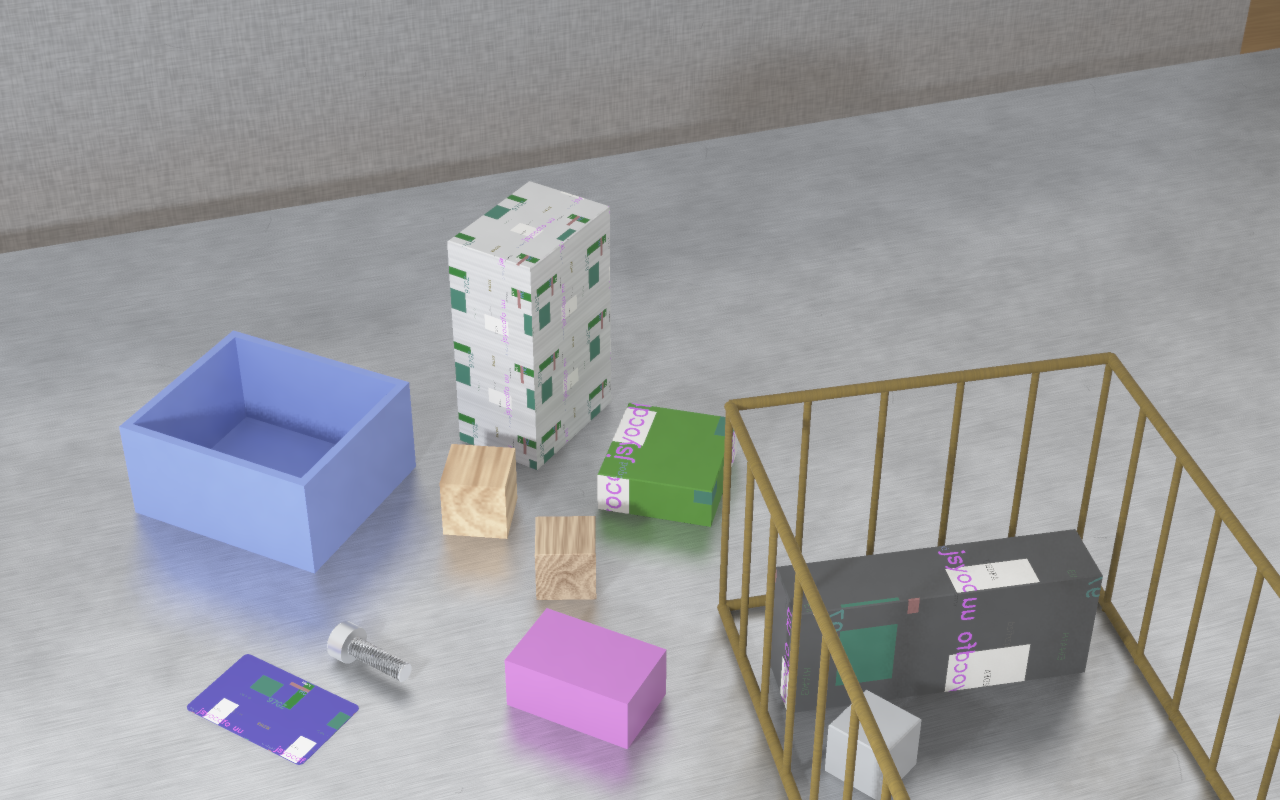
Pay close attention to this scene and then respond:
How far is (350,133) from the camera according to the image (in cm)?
168.7

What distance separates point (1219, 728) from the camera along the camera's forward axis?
1.044 meters

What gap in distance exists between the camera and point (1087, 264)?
1.509 m

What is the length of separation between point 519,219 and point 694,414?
0.177 metres

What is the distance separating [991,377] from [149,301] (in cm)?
67.5

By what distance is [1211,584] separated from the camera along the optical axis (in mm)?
1201

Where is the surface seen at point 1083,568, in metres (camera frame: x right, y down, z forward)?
(0.252, 0.096, 1.096)

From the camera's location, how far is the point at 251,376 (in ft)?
4.305

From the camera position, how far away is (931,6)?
5.940 ft

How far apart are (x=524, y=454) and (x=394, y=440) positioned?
9.0 cm

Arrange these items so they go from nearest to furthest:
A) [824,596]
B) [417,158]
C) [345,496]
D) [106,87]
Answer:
1. [824,596]
2. [345,496]
3. [106,87]
4. [417,158]

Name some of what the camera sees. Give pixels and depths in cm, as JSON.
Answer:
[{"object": "bin", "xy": [276, 431], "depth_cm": 132.3}, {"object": "cube", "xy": [478, 491], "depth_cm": 121.5}]

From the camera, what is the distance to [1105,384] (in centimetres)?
113.7

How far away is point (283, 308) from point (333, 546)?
0.966ft

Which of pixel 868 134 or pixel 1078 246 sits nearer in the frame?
pixel 1078 246

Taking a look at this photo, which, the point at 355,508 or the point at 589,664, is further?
the point at 355,508

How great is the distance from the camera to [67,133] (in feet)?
5.254

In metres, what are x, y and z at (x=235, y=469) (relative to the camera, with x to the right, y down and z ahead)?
(-0.249, 0.043, 1.187)
